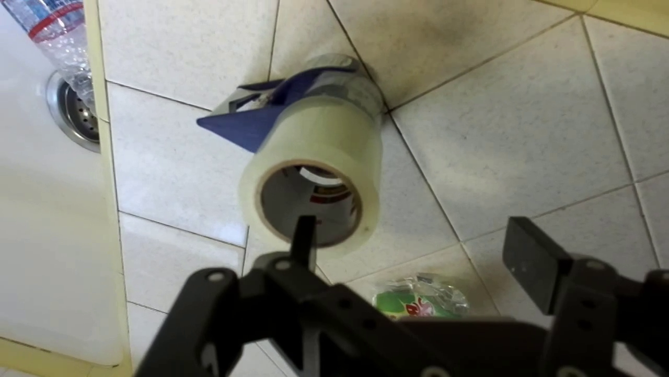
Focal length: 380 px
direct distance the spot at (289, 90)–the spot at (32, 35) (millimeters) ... 339
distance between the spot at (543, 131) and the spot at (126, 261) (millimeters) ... 348
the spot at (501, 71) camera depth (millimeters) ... 211
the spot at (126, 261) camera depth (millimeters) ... 346
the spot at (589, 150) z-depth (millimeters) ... 224
